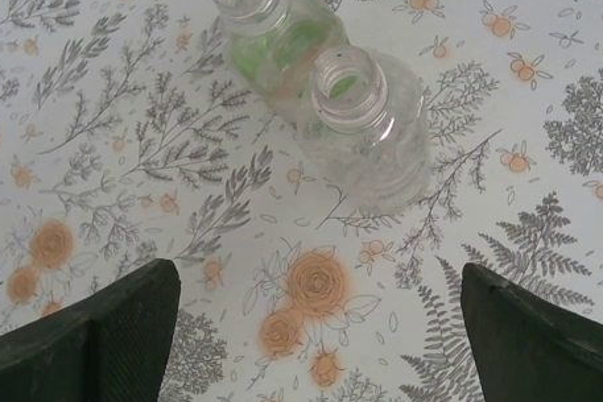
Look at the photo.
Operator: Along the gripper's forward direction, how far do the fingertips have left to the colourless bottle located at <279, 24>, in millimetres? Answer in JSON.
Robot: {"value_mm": 137}
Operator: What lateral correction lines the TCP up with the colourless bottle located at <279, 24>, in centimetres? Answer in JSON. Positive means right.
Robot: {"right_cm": -1.9}
